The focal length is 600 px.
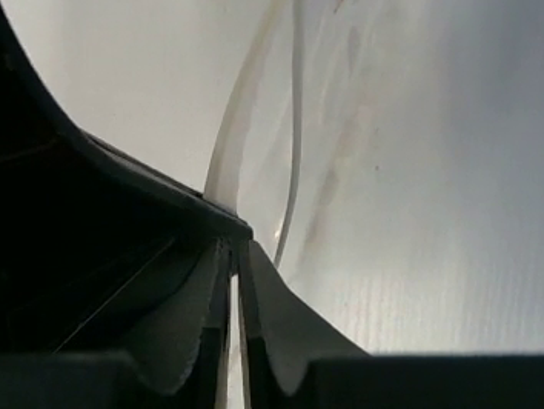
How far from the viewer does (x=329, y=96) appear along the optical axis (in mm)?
274

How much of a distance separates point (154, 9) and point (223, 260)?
0.715 feet

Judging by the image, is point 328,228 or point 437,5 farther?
point 328,228

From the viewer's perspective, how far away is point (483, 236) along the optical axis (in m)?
0.252

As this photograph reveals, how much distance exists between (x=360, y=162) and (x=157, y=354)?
0.204m

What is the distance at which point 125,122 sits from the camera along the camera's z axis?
13.07 inches

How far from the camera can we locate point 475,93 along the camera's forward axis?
0.805 feet

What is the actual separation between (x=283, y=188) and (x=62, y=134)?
200 millimetres

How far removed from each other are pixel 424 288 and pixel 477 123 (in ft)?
0.241

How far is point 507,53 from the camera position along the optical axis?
0.238 meters

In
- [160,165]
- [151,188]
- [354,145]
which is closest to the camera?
[151,188]

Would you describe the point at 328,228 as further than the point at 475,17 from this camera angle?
Yes

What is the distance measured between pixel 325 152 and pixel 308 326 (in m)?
0.192

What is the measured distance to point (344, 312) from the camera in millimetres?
285

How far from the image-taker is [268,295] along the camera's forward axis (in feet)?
0.352

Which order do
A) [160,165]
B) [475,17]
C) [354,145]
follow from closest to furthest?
[475,17] < [354,145] < [160,165]

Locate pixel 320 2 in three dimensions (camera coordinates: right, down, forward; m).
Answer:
(0.022, -0.092, 0.270)

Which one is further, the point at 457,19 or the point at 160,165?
the point at 160,165

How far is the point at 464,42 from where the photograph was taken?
0.244m

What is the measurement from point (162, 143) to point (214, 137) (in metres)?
0.034

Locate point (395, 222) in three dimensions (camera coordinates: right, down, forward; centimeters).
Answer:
(5.4, 0.8, 26.8)

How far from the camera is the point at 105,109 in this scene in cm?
33.8

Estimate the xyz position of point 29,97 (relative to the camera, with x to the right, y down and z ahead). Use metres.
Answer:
(-0.036, -0.016, 0.086)
